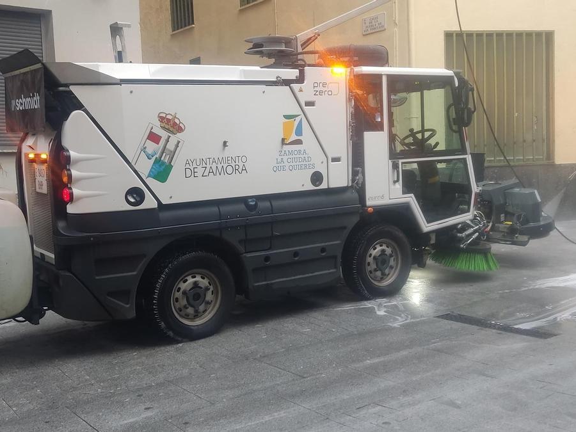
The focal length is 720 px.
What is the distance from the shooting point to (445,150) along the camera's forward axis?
770 cm

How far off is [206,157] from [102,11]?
19.1 ft

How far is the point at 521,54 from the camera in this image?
12.2 m

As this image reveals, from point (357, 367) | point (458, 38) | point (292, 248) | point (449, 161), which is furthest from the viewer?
point (458, 38)

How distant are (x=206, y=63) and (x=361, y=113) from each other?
11297mm

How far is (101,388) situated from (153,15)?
15810mm

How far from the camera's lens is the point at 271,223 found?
6.39 meters

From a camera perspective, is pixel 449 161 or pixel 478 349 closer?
pixel 478 349

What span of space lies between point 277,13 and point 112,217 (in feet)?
32.5

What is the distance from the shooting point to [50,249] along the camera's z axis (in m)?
5.71

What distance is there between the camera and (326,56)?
23.8 feet

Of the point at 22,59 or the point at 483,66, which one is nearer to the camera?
the point at 22,59

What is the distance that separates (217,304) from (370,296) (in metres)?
1.78

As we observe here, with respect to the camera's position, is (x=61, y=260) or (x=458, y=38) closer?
(x=61, y=260)

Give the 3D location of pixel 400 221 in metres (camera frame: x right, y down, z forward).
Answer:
(1.18, 0.06, 7.52)

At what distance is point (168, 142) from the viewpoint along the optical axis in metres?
5.80

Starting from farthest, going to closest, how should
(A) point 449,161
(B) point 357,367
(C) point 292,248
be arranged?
1. (A) point 449,161
2. (C) point 292,248
3. (B) point 357,367

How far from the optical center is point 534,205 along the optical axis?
8.69 metres

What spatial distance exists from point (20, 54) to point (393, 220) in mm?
3894

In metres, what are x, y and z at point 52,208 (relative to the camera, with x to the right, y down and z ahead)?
(-1.78, -0.05, 5.50)

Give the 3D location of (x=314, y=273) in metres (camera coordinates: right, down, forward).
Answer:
(0.25, 0.54, 6.75)

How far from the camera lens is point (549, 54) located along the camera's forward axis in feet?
40.4

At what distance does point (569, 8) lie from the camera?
40.2 feet
